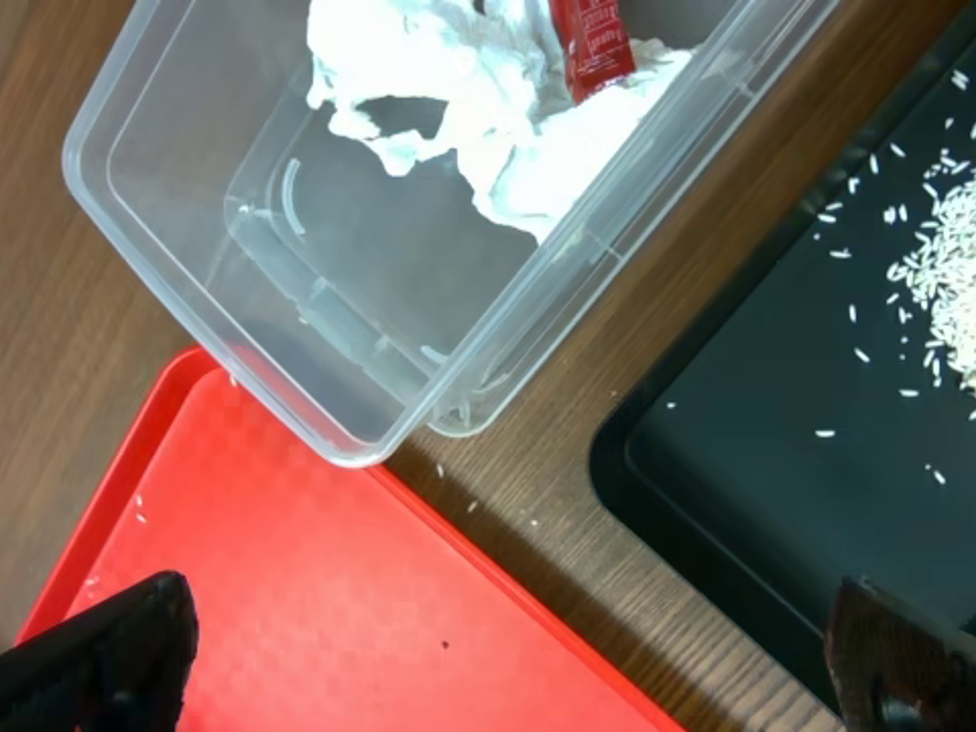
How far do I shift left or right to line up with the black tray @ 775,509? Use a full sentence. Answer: The off-center distance of the black tray @ 775,509 from the gripper centerline is 11.2 centimeters to the right.
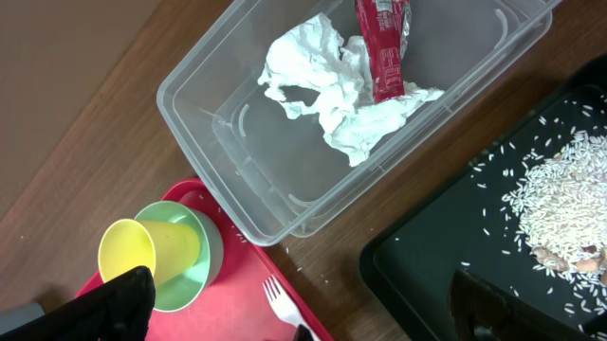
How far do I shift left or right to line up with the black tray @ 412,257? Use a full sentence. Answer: The off-center distance of the black tray @ 412,257 from the gripper centerline is 10.6 centimeters to the right.
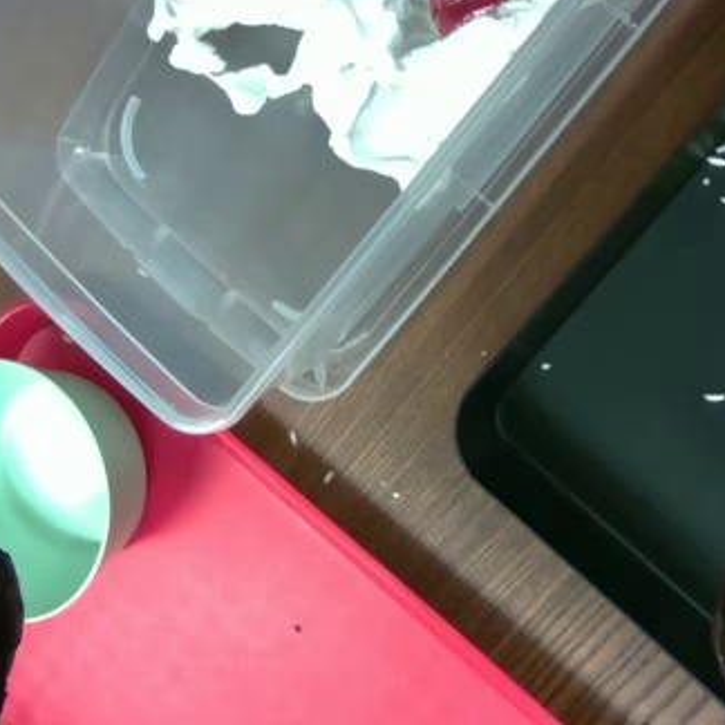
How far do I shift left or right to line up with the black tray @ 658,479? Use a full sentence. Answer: The off-center distance of the black tray @ 658,479 from the gripper centerline is 11.2 centimeters to the right.
